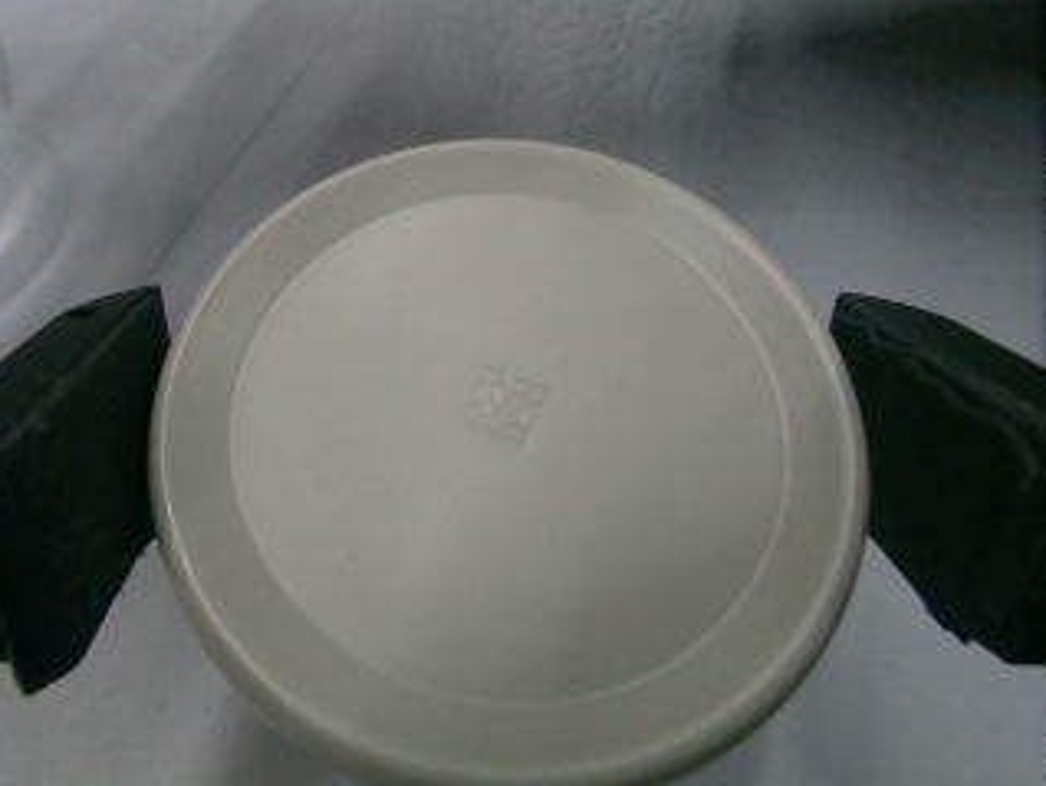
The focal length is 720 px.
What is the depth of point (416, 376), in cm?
8.3
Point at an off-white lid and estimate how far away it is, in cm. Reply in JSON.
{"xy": [511, 465], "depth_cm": 7.9}
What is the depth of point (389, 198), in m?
0.091
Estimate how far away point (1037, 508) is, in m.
0.064
